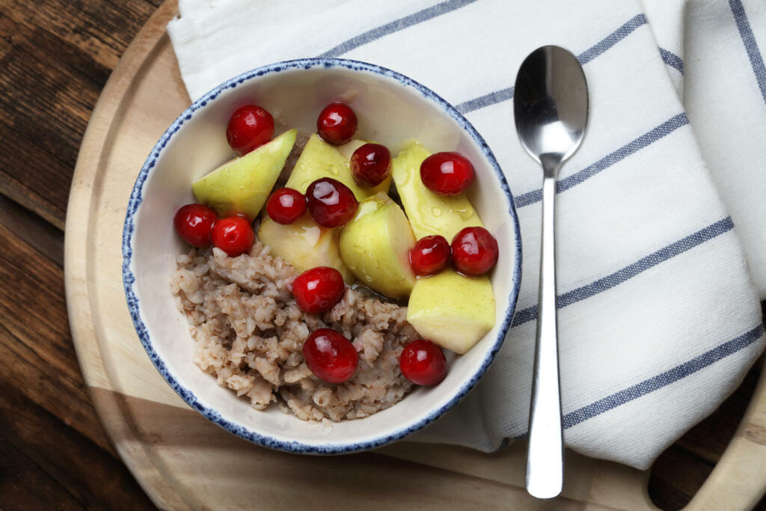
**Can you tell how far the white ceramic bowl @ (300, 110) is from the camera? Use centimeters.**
Roughly 41.2 cm.

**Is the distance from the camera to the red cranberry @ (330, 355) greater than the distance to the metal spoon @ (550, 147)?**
Nope.

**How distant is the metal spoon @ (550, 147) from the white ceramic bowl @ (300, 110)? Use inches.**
Roughly 4.1 in.

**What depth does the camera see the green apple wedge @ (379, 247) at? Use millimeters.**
Roughly 375 mm.

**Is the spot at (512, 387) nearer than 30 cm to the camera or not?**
Nope.

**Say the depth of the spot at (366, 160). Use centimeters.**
Roughly 38.3 cm.

